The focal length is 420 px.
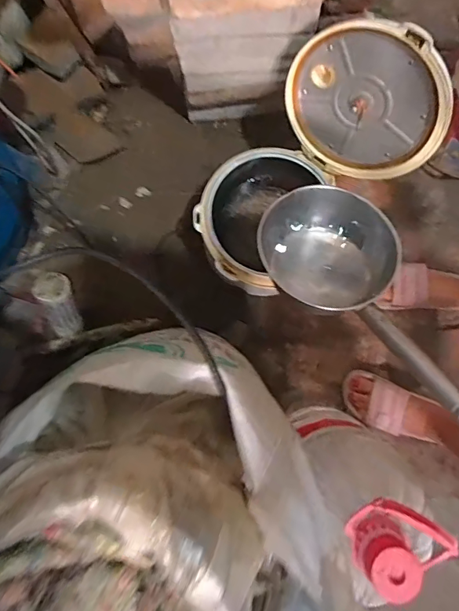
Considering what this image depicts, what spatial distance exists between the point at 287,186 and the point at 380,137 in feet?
0.84

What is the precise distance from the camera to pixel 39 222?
91.9cm

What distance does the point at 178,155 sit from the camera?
3.161 feet

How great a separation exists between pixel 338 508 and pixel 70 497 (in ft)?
1.58

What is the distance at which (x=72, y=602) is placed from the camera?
308 mm

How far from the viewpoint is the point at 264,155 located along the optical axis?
2.431 ft

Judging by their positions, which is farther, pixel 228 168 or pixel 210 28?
pixel 228 168

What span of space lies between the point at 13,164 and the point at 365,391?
0.86 m

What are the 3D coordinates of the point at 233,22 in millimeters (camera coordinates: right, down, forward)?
(7, -450, 605)

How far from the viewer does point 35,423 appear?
34.9 centimetres

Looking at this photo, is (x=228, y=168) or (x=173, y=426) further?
(x=228, y=168)

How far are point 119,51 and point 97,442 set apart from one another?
2.979 ft

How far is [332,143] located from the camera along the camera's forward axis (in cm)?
70.9

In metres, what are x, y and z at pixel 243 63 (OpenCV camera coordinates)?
(0.025, -0.452, 0.723)

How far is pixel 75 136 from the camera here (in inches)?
35.50

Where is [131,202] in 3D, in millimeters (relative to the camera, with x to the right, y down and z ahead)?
(-230, -244, 952)

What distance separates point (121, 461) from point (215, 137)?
840mm

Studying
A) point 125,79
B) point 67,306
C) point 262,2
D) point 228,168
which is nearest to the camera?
point 262,2

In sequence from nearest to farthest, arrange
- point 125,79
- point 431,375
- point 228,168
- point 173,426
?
point 173,426 → point 431,375 → point 228,168 → point 125,79

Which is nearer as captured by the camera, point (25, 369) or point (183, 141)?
point (25, 369)

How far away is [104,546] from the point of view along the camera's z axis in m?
0.31

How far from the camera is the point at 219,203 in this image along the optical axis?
2.816 feet

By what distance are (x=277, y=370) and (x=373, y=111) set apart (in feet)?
1.81
